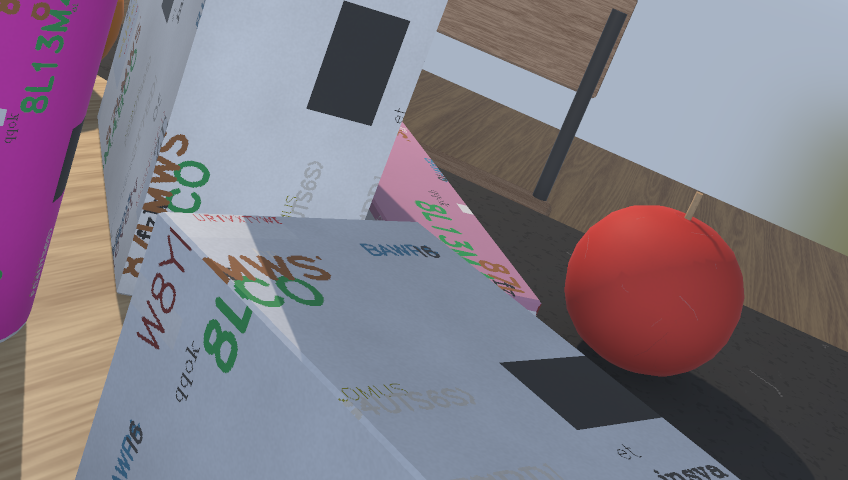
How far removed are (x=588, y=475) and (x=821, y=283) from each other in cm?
416.5

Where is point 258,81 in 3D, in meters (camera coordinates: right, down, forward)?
(-0.046, -0.044, 0.328)

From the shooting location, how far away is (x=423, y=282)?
251mm

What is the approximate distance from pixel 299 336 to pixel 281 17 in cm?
13.9

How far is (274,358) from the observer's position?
0.21 m

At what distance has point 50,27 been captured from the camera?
256mm

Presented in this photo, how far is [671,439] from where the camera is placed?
22.5 centimetres

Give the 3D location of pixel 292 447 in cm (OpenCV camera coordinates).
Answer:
(-2.3, 3.6, 20.3)

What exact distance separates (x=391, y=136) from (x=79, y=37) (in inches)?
4.23

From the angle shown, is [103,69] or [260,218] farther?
[103,69]

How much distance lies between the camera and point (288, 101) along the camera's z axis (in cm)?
33.3

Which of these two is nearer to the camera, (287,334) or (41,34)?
(287,334)

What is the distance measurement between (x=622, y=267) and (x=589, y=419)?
0.19 meters

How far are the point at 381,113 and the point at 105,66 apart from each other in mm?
234

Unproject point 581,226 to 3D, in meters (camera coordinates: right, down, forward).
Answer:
(0.493, -0.042, 3.713)

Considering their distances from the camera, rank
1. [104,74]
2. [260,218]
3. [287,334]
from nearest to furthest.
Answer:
[287,334] < [260,218] < [104,74]

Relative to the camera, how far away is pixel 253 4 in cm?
31.8

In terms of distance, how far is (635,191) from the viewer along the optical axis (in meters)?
4.36

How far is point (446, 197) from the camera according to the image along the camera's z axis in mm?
429

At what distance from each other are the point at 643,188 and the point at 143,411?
14.104ft

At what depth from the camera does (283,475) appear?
0.20m

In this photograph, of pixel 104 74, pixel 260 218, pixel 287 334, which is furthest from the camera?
pixel 104 74
